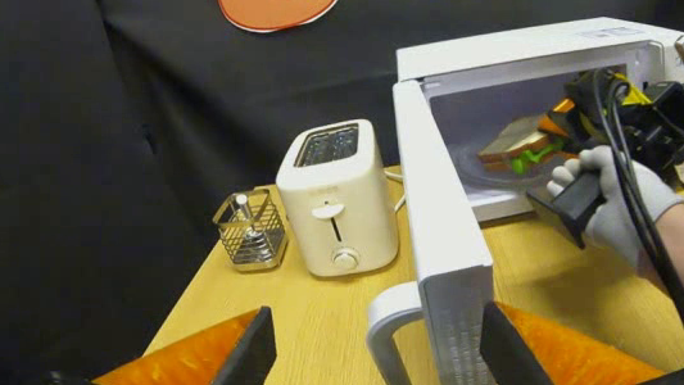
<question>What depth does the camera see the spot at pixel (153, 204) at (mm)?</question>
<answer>826 millimetres from the camera.</answer>
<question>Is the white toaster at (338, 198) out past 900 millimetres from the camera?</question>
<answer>nope</answer>
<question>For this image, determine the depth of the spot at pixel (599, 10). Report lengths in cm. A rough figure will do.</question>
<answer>Maybe 66 centimetres.</answer>
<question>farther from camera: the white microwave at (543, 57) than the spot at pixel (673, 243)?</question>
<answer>yep</answer>
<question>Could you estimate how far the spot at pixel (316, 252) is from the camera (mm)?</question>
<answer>Looks like 493 millimetres.</answer>
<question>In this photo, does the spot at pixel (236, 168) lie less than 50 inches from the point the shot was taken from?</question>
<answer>yep</answer>
